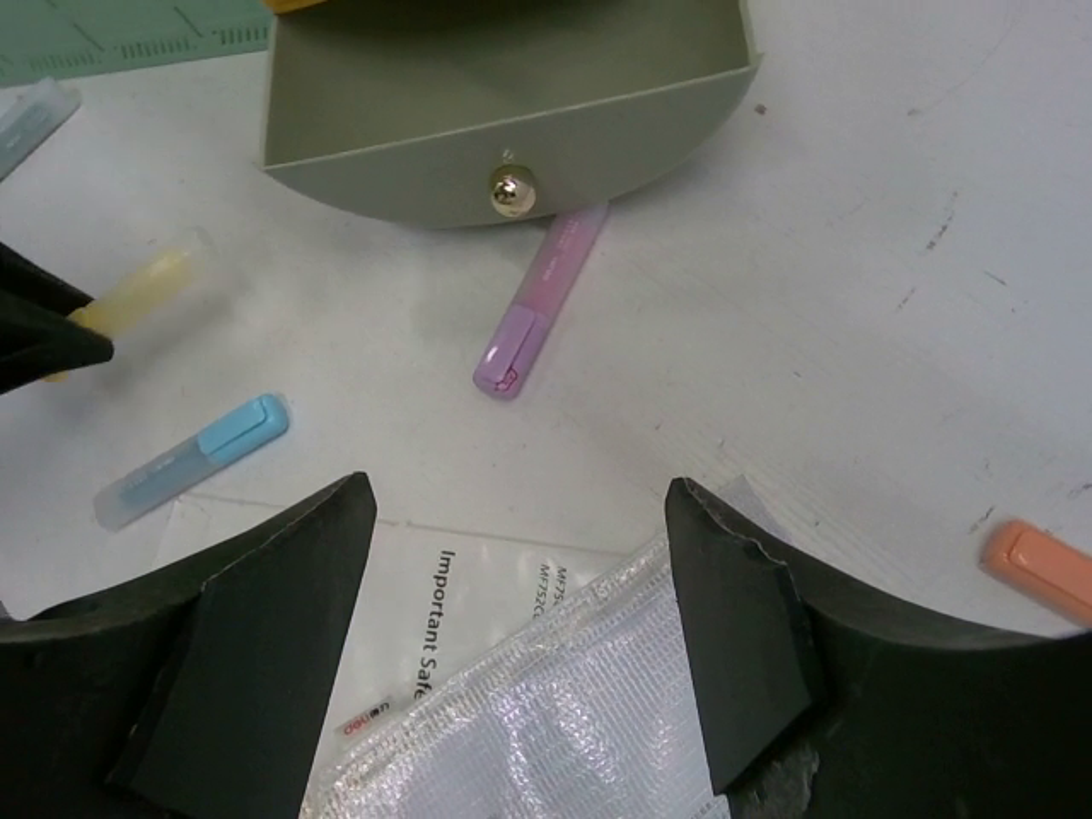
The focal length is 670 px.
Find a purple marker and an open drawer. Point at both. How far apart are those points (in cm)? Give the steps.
Purple marker: pixel (543, 304), depth ~ 33.4 cm
Open drawer: pixel (512, 162), depth ~ 29.5 cm
Offset in the image plane ~ 5.8 cm
Depth offset = 33.4 - 29.5 = 3.9 cm
Straight-line distance = sqrt(offset in the image plane**2 + depth offset**2) = sqrt(5.8**2 + 3.9**2) = 7.0 cm
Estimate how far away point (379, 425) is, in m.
0.350
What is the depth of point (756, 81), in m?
0.356
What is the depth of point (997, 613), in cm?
26.5
